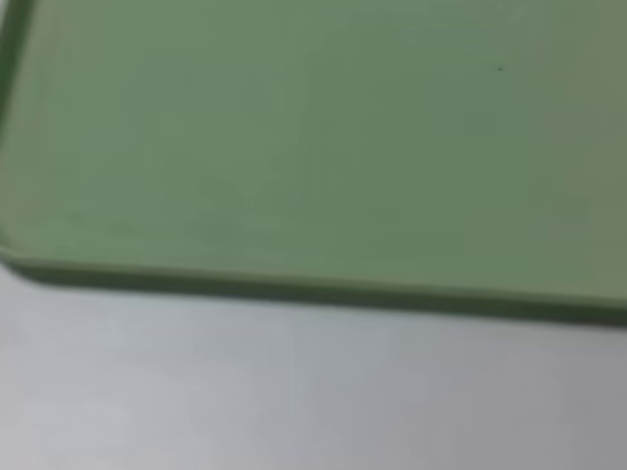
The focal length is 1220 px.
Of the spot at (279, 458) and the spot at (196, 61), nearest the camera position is the spot at (279, 458).
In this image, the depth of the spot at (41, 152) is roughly 42.6 centimetres.
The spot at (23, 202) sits 41.8 centimetres from the camera.
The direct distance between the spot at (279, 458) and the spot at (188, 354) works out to 4.5 centimetres.
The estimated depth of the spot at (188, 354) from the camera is 39.0 centimetres.
